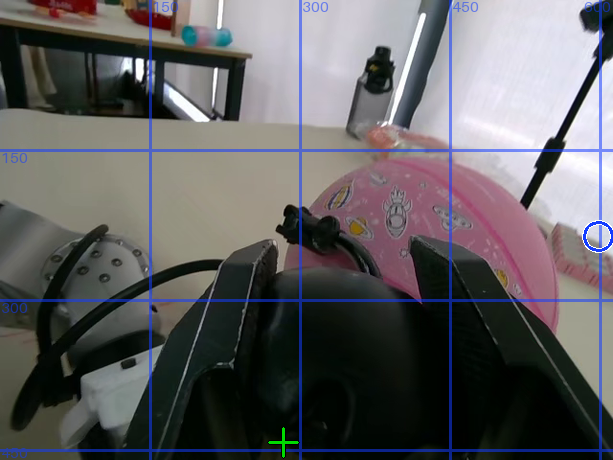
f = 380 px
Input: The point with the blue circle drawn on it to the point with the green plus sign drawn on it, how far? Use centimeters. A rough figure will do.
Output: 88 centimetres.
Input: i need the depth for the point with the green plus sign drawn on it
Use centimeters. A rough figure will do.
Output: 6 centimetres.
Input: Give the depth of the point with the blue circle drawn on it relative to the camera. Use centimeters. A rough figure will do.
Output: 72 centimetres.
